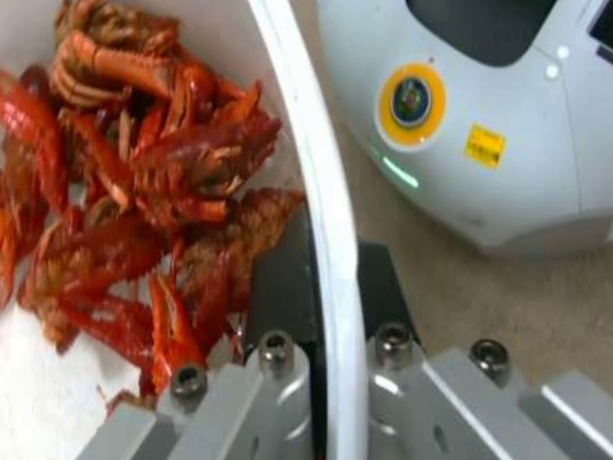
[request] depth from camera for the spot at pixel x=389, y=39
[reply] roughly 59.1 centimeters
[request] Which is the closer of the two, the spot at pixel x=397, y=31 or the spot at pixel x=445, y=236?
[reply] the spot at pixel x=397, y=31
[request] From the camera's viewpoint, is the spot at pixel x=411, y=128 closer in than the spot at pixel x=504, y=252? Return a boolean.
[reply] true
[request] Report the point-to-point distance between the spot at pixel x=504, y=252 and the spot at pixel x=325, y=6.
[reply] roughly 36.6 centimeters
